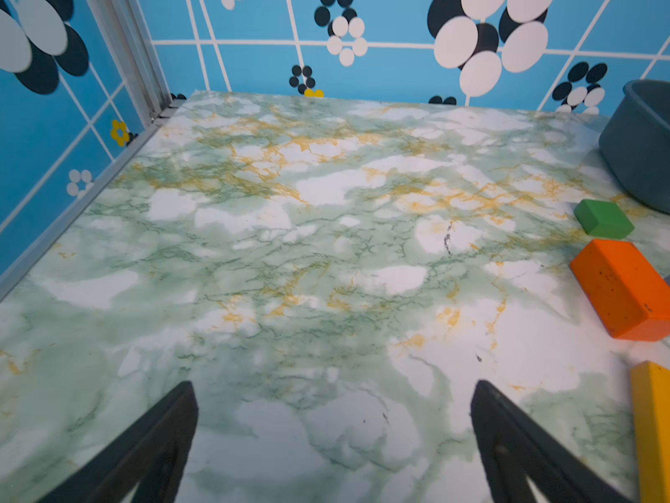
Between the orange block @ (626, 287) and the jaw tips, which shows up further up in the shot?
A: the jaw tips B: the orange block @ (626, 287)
B
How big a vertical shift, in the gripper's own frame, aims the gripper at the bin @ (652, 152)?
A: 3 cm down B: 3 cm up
B
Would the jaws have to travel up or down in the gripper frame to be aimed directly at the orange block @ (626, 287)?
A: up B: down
B
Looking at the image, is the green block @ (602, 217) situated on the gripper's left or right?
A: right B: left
A
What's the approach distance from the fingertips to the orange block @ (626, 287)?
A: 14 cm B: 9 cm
B
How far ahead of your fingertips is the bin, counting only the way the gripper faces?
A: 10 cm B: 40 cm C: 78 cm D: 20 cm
D
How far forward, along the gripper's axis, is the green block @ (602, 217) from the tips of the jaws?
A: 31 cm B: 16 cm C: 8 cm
B
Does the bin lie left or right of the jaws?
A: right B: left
A
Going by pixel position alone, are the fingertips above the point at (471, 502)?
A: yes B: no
A
